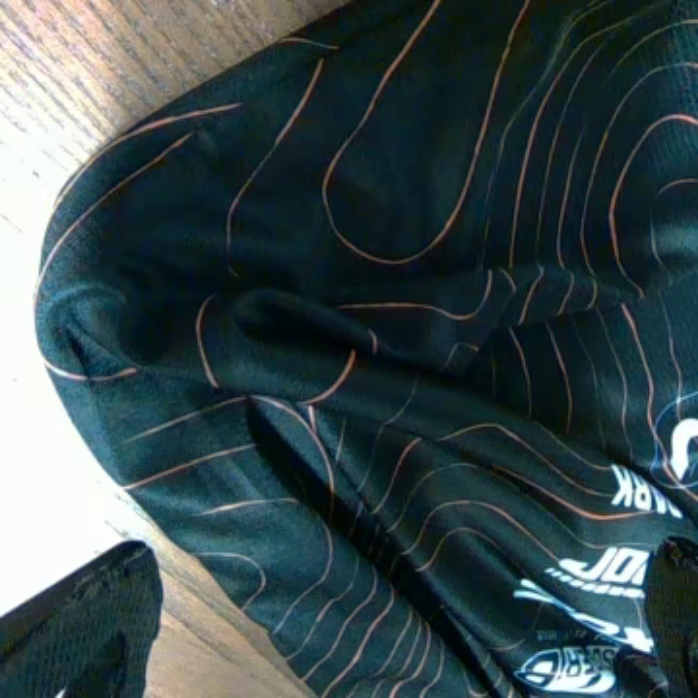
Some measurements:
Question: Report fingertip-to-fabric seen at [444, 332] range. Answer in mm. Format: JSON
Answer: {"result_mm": 89}

